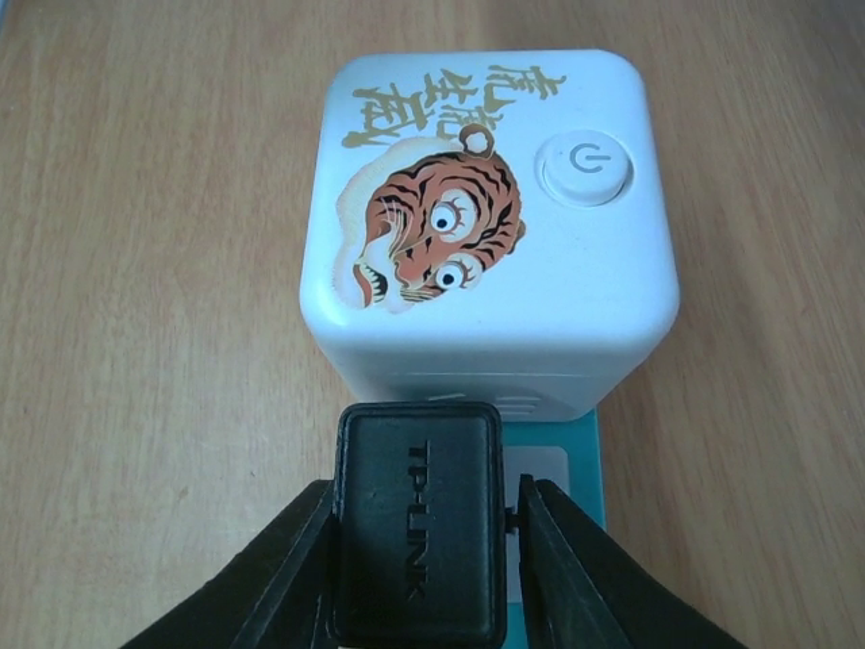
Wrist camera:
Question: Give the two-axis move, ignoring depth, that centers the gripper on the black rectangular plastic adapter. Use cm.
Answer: 0.2cm to the left; 1.3cm up

